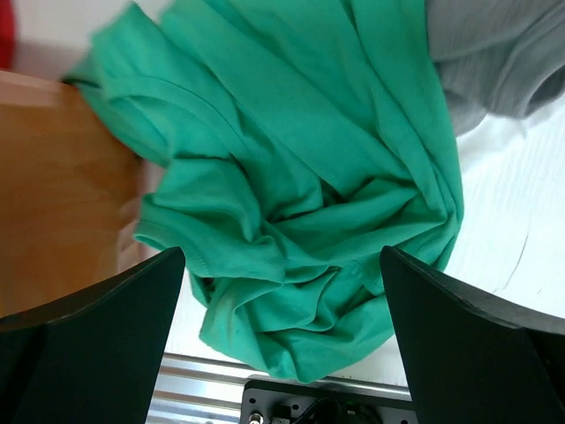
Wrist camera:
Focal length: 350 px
what depth is pixel (154, 142) at
1. 511mm
2. 799mm
3. 326mm
4. 209mm
Answer: 4
What is the depth value of pixel (24, 359)?
1. 61mm
2. 90mm
Answer: 1
Camera-to-pixel (406, 366) range?
1. 122mm
2. 86mm
Answer: 1
How far does the camera sit from pixel (90, 203)?
1. 127mm
2. 189mm
Answer: 2
